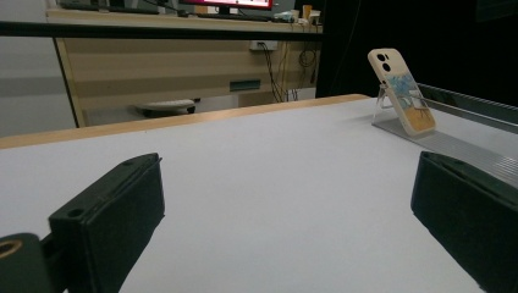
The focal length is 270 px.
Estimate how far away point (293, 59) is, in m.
1.740
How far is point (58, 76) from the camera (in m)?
1.139
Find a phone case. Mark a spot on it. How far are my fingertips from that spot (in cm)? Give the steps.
Where the fingertips would meet: pixel (282, 163), depth ≈ 11.4 cm
Phone case: pixel (385, 57), depth ≈ 47.1 cm
Ahead = object depth - fingertip depth = 47.1 - 11.4 = 35.7 cm
Right of the fingertips ≈ 21.5 cm
Down from the fingertips ≈ -16.5 cm
Distance = sqrt(ahead^2 + right^2 + down^2) = sqrt(35.7^2 + 21.5^2 + (-16.5)^2) = 44.8 cm
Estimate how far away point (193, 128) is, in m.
0.415
